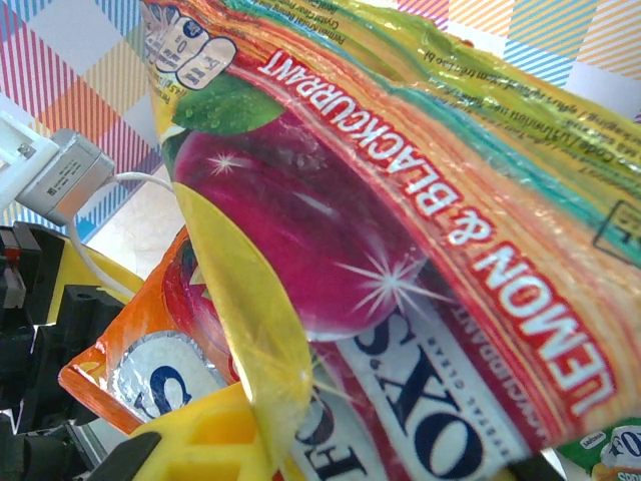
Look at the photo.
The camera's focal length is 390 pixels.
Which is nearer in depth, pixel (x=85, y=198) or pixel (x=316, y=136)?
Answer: pixel (x=316, y=136)
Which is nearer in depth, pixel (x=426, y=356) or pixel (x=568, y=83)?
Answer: pixel (x=426, y=356)
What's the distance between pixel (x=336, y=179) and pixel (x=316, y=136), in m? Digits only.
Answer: 0.010
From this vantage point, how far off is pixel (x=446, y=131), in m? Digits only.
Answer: 0.072
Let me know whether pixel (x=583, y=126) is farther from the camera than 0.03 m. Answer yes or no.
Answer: Yes.
